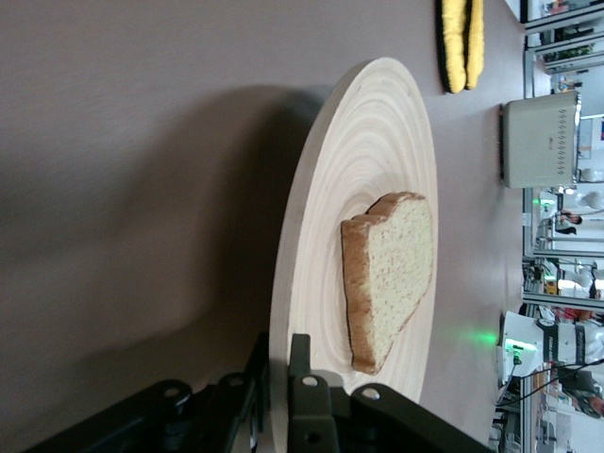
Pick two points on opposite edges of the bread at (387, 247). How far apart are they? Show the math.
Physical size ≈ 11.5 cm
Edge pixels: (384, 195), (393, 345)
Size in pixels = sqrt((393 - 384)^2 + (345 - 195)^2) = 150 px
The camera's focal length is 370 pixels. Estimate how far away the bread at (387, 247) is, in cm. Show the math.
Depth = focal length * physical size / size in pixels = 370 * 11.5 / 150 = 28.4 cm
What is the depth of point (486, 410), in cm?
92.1
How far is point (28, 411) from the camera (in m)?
0.125
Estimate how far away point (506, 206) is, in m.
1.163
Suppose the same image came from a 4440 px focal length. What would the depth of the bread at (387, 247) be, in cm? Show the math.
Depth = focal length * physical size / size in pixels = 4440 * 11.5 / 150 = 340.4 cm
